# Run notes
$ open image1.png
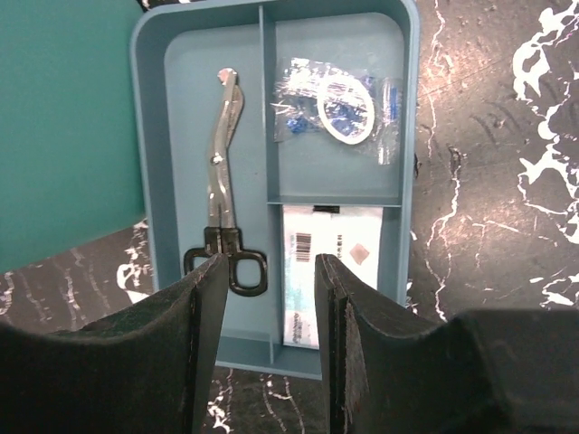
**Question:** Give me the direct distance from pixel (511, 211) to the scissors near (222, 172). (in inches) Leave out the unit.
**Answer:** 6.7

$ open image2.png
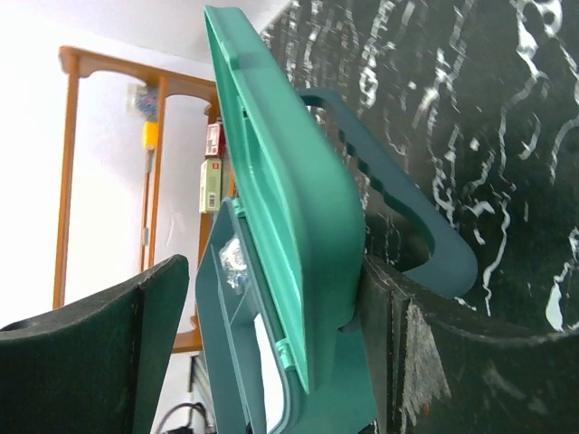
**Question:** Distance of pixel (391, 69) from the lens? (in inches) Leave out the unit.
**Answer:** 13.4

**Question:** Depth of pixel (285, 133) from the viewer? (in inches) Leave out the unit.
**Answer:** 5.0

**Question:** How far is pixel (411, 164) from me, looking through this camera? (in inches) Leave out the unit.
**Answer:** 12.3

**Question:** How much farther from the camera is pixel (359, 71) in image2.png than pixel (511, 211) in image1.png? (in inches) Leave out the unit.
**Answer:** 7.4

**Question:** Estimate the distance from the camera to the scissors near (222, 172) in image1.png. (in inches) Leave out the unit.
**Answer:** 9.0

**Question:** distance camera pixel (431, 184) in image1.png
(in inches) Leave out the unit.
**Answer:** 8.0

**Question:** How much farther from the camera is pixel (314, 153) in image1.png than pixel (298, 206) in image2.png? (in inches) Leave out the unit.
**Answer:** 4.0

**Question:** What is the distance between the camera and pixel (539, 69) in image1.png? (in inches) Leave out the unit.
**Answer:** 7.0

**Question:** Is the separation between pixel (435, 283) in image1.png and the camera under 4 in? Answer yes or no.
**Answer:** No

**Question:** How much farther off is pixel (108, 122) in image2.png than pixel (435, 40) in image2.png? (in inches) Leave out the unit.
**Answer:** 19.1

